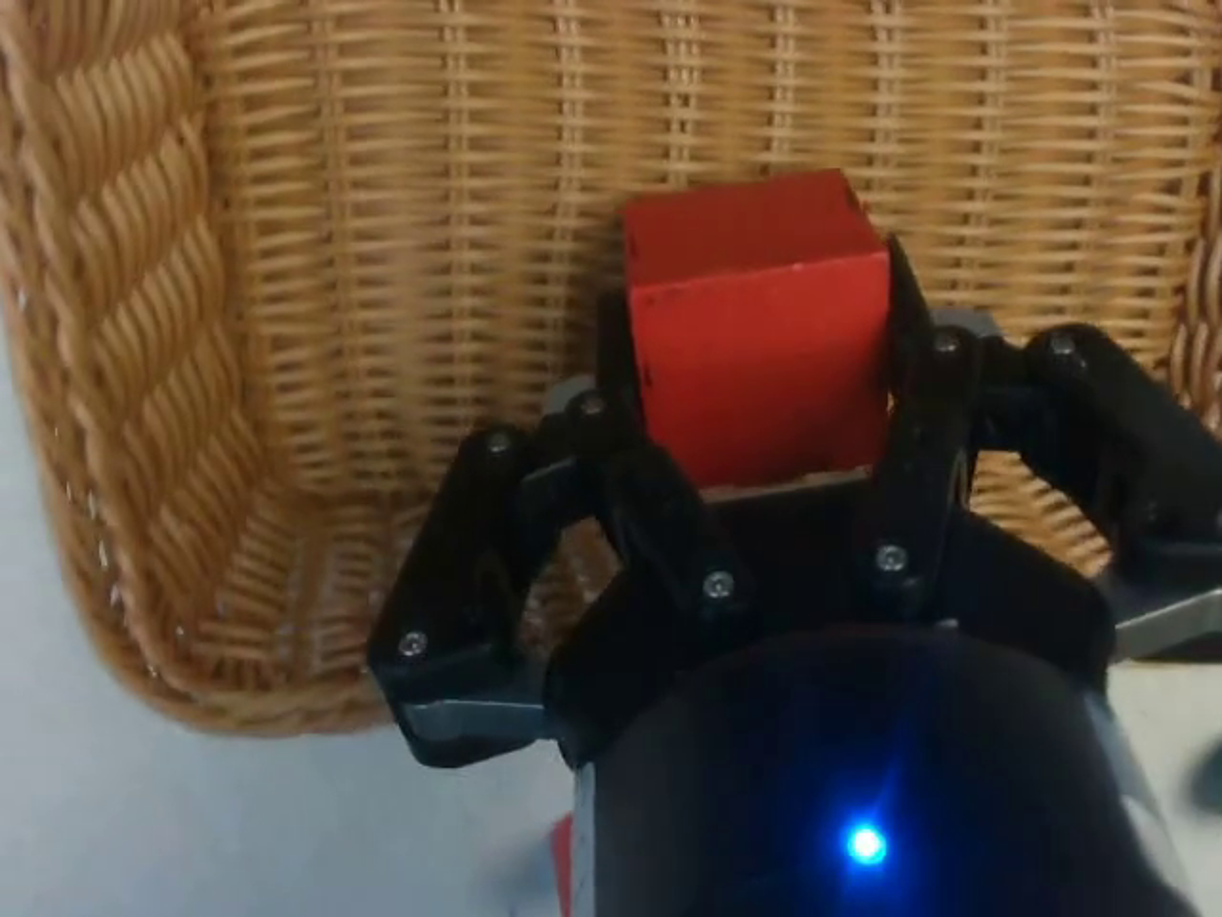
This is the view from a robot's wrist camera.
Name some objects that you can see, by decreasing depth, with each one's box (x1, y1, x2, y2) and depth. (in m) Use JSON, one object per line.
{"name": "red object", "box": [552, 816, 573, 917], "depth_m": 0.366}
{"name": "wicker basket", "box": [0, 0, 1222, 734], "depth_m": 0.264}

